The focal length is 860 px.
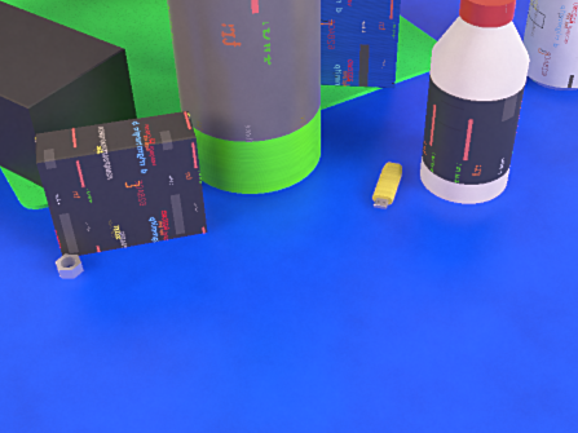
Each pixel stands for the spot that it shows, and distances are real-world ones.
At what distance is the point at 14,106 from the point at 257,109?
14.3 centimetres

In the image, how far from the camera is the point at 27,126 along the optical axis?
0.517 m

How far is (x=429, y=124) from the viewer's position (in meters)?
0.517

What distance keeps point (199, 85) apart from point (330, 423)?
0.207 metres

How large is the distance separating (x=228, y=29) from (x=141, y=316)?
0.161 meters

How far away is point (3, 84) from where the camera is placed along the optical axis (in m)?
0.524

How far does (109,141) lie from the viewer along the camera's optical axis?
1.542 ft

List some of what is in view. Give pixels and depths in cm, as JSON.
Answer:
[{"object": "plug", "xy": [387, 185], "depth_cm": 53.7}, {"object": "bottle", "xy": [475, 97], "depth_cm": 48.2}, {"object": "nut", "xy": [69, 261], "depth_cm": 49.8}]

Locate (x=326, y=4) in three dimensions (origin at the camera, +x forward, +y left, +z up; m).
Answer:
(0.590, -0.026, 0.144)

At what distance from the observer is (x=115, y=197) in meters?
0.485

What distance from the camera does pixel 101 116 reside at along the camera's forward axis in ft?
1.834

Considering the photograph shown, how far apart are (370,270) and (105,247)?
0.154 metres

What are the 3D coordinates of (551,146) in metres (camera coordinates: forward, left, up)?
(0.575, -0.176, 0.047)

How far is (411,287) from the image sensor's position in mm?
480

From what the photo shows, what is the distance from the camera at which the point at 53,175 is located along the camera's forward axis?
18.32 inches
